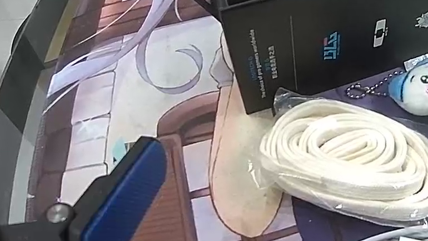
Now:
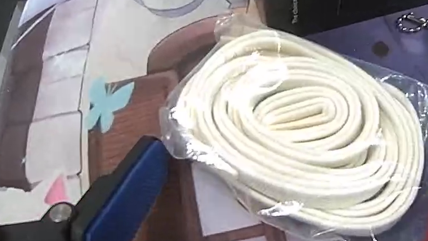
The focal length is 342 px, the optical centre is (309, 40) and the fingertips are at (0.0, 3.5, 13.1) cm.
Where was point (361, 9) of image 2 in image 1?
[315, 84]
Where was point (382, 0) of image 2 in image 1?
[332, 76]
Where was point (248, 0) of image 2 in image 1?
[232, 80]
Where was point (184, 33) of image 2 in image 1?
[184, 106]
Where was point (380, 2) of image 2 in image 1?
[330, 78]
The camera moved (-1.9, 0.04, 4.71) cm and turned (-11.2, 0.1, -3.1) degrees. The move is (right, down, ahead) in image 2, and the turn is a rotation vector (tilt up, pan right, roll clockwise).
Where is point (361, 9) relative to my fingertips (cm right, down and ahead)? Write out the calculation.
In image 1: (315, 84)
Lens distortion: small
With the camera's turn undone = (315, 84) rotated by (11.2, -0.1, 3.1) degrees = (314, 17)
Parallax in x = 314 - 361 = -47 px
Pixels from centre = 314 - 309 = 5 px
Depth = (focal length * move right - pixels from centre * move ahead) / parallax = (342 * (-1.9) - 5 * 4.71) / (-47) = (-649.8 - 23.55) / (-47) = -673.35 / (-47) = 14.3 cm
Right of the camera = (x - centre x) * depth / focal length = (361 - 309) * 14.3 / 342 = 2.2 cm
Down from the camera = (y - centre y) * depth / focal length = (9 - 40) * 14.3 / 342 = -1.3 cm
Offset = (right, down, depth) - fingertips = (2.2, -1.3, 14.3) - (0.0, 3.5, 13.1) = (2.2, -4.8, 1.2) cm
Is that point where the fingertips would close? no
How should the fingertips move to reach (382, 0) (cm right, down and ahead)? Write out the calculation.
In image 1: (332, 76)
Lens distortion: small
With the camera's turn undone = (332, 76) rotated by (11.2, -0.1, 3.1) degrees = (331, 10)
Parallax in x = 331 - 382 = -51 px
Pixels from centre = 331 - 309 = 22 px
Depth = (focal length * move right - pixels from centre * move ahead) / parallax = (342 * (-1.9) - 22 * 4.71) / (-51) = (-649.8 - 103.62) / (-51) = -753.42 / (-51) = 14.8 cm
Right of the camera = (x - centre x) * depth / focal length = (382 - 309) * 14.8 / 342 = 3.2 cm
Down from the camera = (y - centre y) * depth / focal length = (0 - 40) * 14.8 / 342 = -1.7 cm
Offset = (right, down, depth) - fingertips = (3.2, -1.7, 14.8) - (0.0, 3.5, 13.1) = (3.2, -5.2, 1.7) cm
Is that point where the fingertips would close? no
